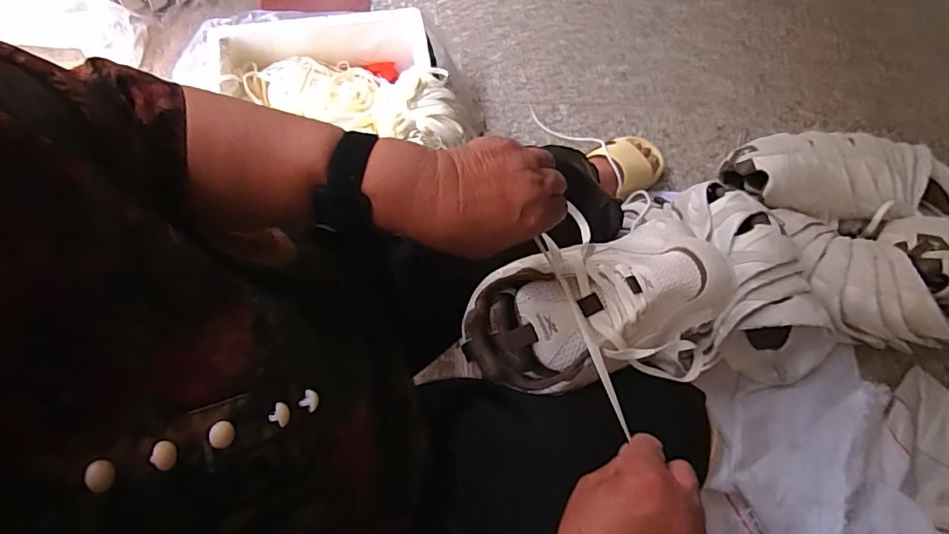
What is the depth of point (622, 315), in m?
0.40
